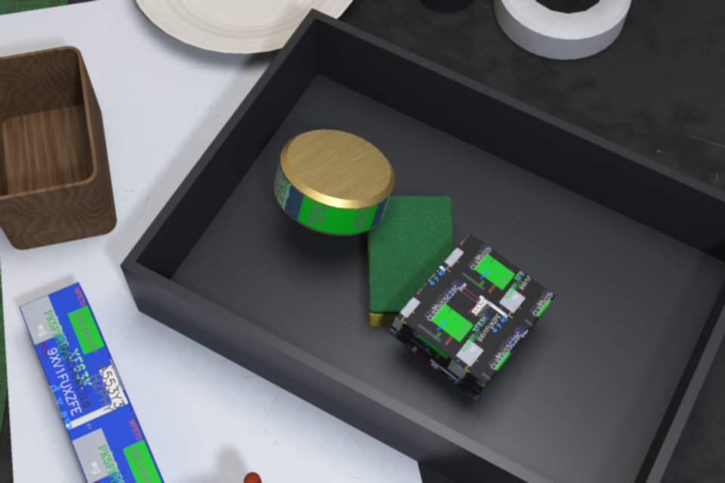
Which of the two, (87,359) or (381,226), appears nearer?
(87,359)

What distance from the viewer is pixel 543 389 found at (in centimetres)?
78.9

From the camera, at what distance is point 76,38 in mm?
938

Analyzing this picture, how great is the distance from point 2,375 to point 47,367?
0.781 m

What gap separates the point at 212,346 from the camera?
793mm

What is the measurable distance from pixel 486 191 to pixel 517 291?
122 millimetres

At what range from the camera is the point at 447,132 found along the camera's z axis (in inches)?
35.03

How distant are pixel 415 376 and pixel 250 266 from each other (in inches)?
5.98

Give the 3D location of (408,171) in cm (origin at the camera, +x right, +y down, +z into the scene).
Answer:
(3.6, -5.6, 87.4)

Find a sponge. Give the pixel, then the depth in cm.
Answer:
[406, 252], 80.8 cm

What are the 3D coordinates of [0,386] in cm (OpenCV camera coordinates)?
(-48.7, 19.6, 147.7)

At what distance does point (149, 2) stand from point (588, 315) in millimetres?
449

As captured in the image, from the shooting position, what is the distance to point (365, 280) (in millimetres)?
828

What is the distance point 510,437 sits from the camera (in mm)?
771

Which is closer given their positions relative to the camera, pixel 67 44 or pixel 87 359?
pixel 87 359

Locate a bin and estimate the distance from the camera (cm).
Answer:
(52, 151), 88.0 cm

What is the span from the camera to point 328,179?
2.549 feet

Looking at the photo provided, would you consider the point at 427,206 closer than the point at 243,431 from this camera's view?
No

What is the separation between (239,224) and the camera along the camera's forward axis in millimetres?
850
